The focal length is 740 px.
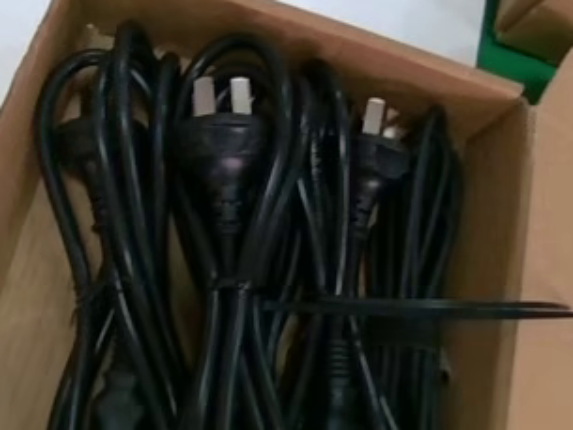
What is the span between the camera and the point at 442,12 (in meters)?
0.365

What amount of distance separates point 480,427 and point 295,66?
15.6 centimetres

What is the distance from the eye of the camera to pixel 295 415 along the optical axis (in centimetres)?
26.6

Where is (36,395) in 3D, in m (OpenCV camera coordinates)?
(-0.094, 0.068, 0.275)

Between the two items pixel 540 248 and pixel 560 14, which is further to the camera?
pixel 560 14

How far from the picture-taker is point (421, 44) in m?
0.357

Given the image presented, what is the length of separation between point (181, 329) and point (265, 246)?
5.8cm

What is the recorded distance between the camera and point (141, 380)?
0.837 ft

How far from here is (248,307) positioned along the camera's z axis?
25.1 cm

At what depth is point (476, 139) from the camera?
0.325 m

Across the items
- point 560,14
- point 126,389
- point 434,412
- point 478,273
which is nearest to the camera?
point 126,389

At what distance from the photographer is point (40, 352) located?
27.9cm

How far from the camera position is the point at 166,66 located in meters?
0.283

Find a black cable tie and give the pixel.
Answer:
[440, 310]

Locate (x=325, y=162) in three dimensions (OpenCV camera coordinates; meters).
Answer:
(0.015, -0.021, 0.291)

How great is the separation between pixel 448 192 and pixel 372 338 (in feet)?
0.233

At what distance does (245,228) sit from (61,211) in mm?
70

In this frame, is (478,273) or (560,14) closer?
(478,273)

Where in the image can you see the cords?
[216,310]
